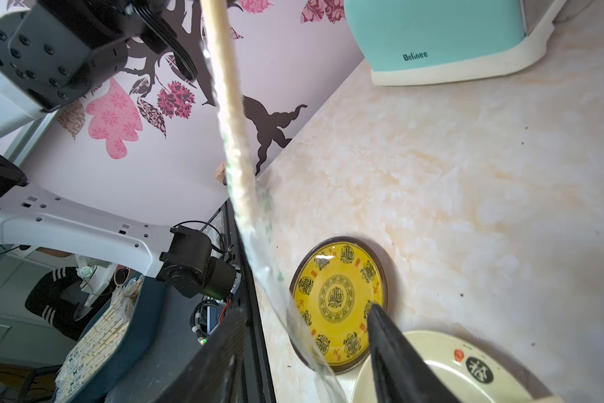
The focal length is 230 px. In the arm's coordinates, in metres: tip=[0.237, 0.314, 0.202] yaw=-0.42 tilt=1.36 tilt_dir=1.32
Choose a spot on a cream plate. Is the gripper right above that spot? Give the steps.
Cream plate: pixel (472, 374)
Spot straight below the gripper: (443, 396)
Error right in the picture ≈ 0.029 m
Error up in the picture ≈ 0.009 m
Picture right, in the arm's axes = (cos(yaw), sin(yaw)) = (cos(-0.42), sin(-0.42)) = (0.913, -0.408)
Picture up, in the arm's axes = (-sin(yaw), cos(yaw)) = (0.408, 0.913)
Move = error right × picture right + error up × picture up = 0.029 × (0.913, -0.408) + 0.009 × (0.408, 0.913) = (0.030, -0.004) m
Target = tip + move = (0.237, 0.314) + (0.030, -0.004) = (0.267, 0.310) m
Length of the move = √(0.030² + (-0.004)²) = 0.030 m
Lined up (within 0.02 m)? 0.030 ≥ 0.02, so no
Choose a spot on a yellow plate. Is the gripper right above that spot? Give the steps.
Yellow plate: pixel (339, 283)
Spot straight below the gripper: (443, 396)
Error right in the picture ≈ -0.084 m
Error up in the picture ≈ 0.116 m
Picture right, in the arm's axes = (cos(yaw), sin(yaw)) = (cos(-0.42), sin(-0.42)) = (0.913, -0.408)
Picture up, in the arm's axes = (-sin(yaw), cos(yaw)) = (0.408, 0.913)
Move = error right × picture right + error up × picture up = -0.084 × (0.913, -0.408) + 0.116 × (0.408, 0.913) = (-0.029, 0.140) m
Target = tip + move = (0.237, 0.314) + (-0.029, 0.140) = (0.208, 0.454) m
Length of the move = √((-0.029)² + 0.140²) = 0.143 m
Lined up (within 0.02 m)? 0.143 ≥ 0.02, so no
